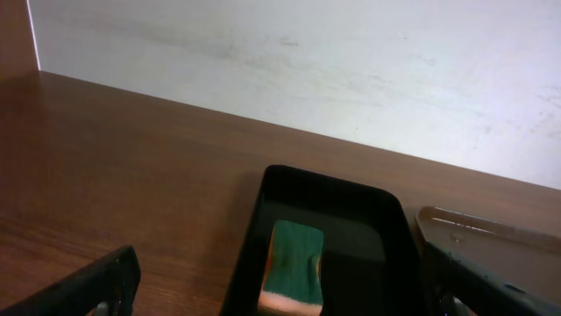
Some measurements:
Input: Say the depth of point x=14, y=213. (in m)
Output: Around 0.288 m.
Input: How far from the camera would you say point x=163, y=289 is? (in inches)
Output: Looks like 10.0 in.
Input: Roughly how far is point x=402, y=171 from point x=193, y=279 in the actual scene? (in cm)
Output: ~45.4 cm
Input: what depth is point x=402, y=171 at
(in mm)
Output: I'd say 571 mm.
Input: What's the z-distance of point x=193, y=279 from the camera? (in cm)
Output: The depth is 26.8 cm.
